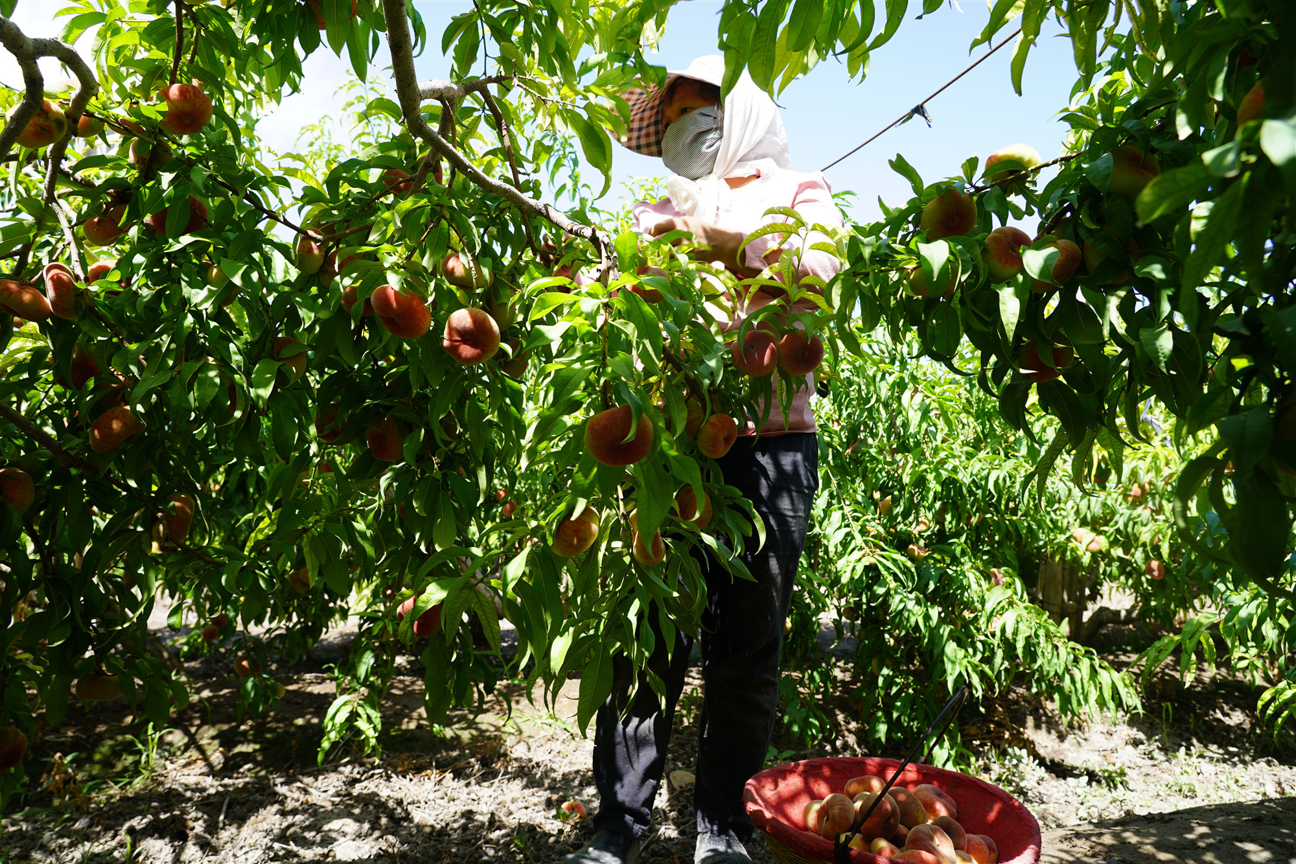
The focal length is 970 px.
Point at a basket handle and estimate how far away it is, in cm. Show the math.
Location: (924, 738)
Opposite edges: (833, 859), (967, 689)
Apparent size = sqrt((967 - 833)**2 + (859 - 689)**2) = 216 px
Physical size ~ 39.2 cm
Distance from the camera = focal length * physical size / apparent size = 970 * 39.2 / 216 = 176.0 cm
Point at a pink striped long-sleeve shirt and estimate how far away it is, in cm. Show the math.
Location: (754, 255)
Opposite edges: (759, 169), (796, 431)
Apparent size = sqrt((796 - 759)**2 + (431 - 169)**2) = 265 px
Physical size ~ 53.3 cm
Distance from the camera = focal length * physical size / apparent size = 970 * 53.3 / 265 = 195.1 cm
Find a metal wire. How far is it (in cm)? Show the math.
Location: (920, 105)
Opposite edges: (821, 170), (1018, 33)
Apparent size = sqrt((1018 - 821)**2 + (170 - 33)**2) = 240 px
Physical size ~ 74.6 cm
Distance from the camera = focal length * physical size / apparent size = 970 * 74.6 / 240 = 301.5 cm
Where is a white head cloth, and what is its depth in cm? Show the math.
Location: (736, 143)
Opposite edges: (706, 220), (750, 77)
Apparent size = sqrt((750 - 706)**2 + (220 - 77)**2) = 150 px
Physical size ~ 31.7 cm
Distance from the camera = focal length * physical size / apparent size = 970 * 31.7 / 150 = 205.0 cm
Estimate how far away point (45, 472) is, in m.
1.619
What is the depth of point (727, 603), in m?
2.025
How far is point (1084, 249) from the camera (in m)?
1.157
